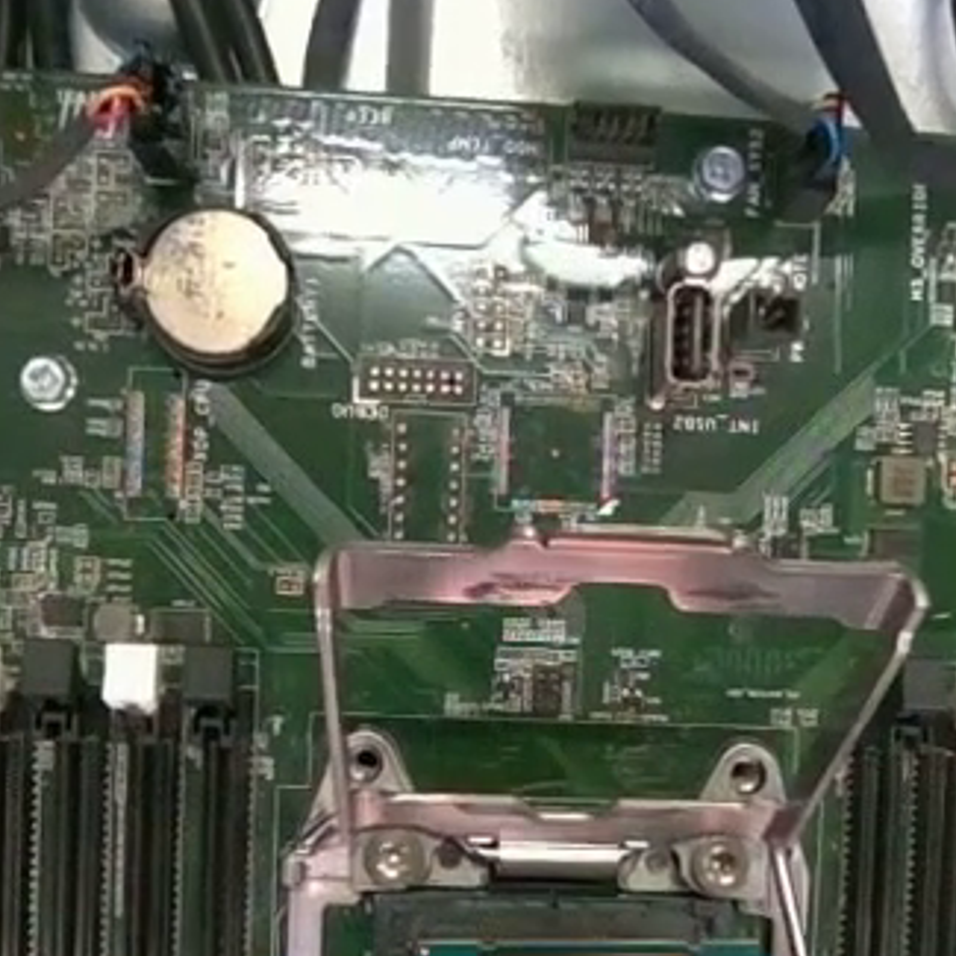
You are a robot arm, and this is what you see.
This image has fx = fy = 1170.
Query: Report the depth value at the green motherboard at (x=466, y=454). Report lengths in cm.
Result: 17.0cm.
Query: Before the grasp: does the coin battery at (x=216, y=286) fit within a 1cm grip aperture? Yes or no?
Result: No.
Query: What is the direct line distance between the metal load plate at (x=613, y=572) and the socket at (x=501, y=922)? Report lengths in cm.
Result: 5.3cm.
